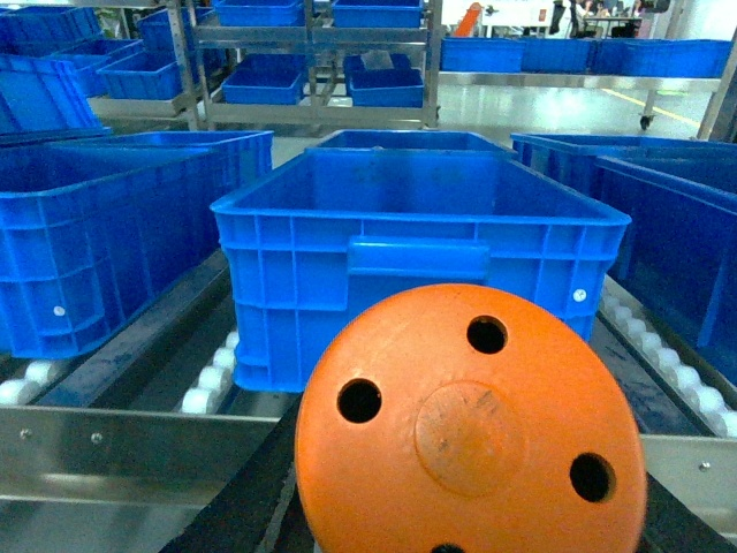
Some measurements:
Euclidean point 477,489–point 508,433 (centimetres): 0.9
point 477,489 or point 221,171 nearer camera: point 477,489
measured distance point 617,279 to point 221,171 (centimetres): 69.0
